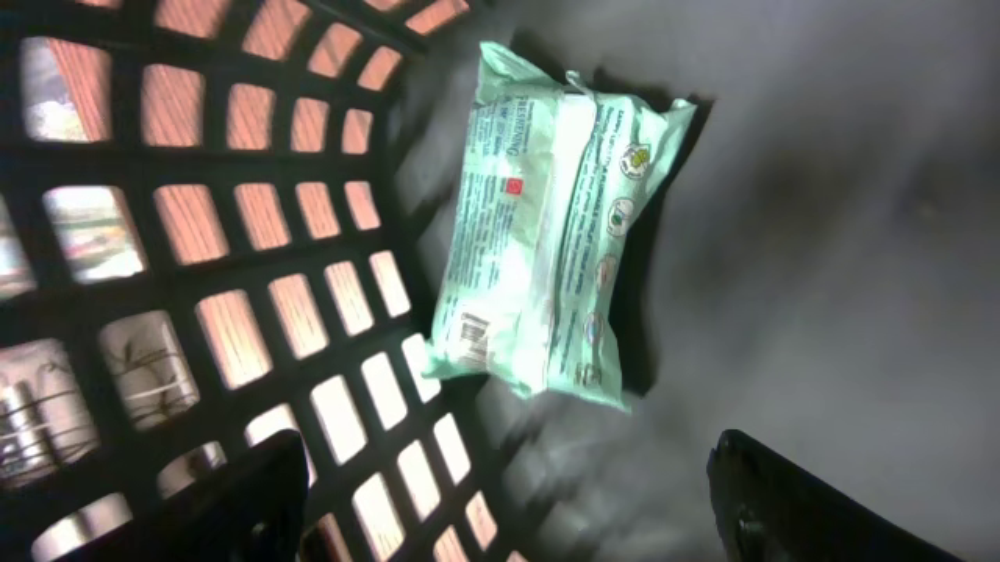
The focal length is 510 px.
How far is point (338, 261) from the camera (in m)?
0.18
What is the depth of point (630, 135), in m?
0.16
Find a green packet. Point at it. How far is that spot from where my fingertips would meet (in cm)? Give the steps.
Where the fingertips would meet: at (499, 461), depth: about 9.5 cm
Green packet: at (571, 147), depth: about 16.0 cm
Ahead = object depth - fingertip depth = 16.0 - 9.5 = 6.5 cm
Right of the fingertips: about 2.2 cm
Down from the fingertips: about -7.6 cm
Total distance = sqrt(ahead^2 + right^2 + down^2) = sqrt(6.5^2 + 2.2^2 + (-7.6)^2) = 10.2 cm
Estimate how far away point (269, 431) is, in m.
0.14
